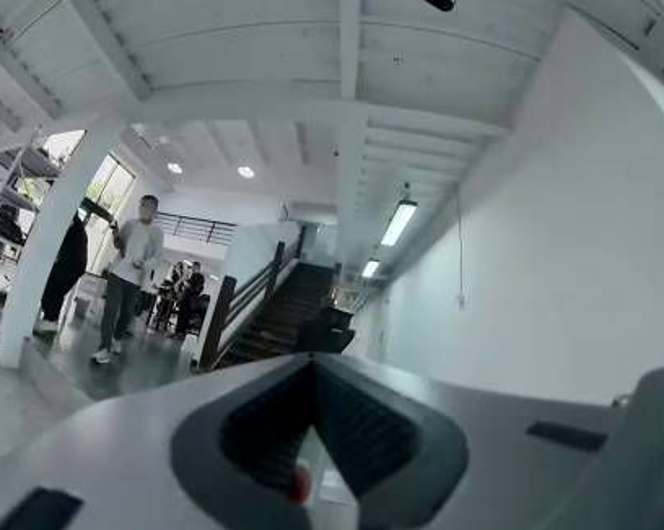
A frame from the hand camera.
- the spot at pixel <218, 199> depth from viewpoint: 5.5 meters.
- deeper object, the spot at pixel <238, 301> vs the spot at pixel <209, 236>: The spot at pixel <209, 236>.
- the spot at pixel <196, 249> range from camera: 5.2 meters.
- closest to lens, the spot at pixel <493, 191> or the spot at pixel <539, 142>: The spot at pixel <539, 142>.
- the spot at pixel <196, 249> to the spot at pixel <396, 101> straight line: 5.2 meters.
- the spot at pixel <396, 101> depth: 1.5 meters.
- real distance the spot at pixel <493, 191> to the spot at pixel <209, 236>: 5.5 meters.
